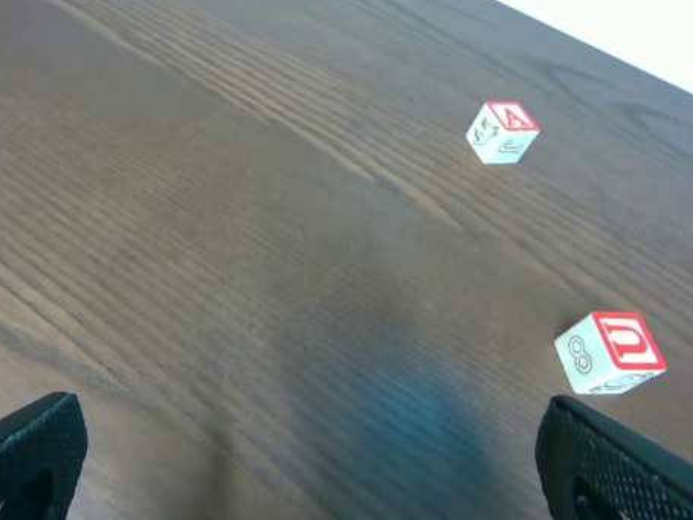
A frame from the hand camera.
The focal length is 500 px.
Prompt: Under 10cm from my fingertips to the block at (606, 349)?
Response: Nope.

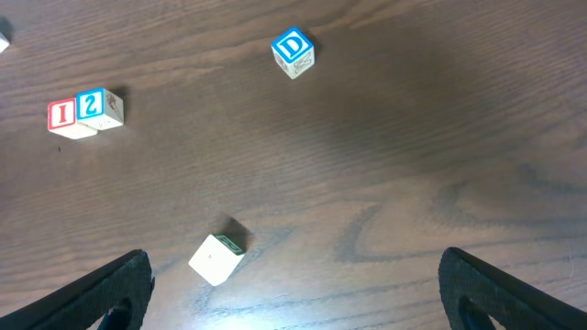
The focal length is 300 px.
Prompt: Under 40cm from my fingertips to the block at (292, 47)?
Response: Yep.

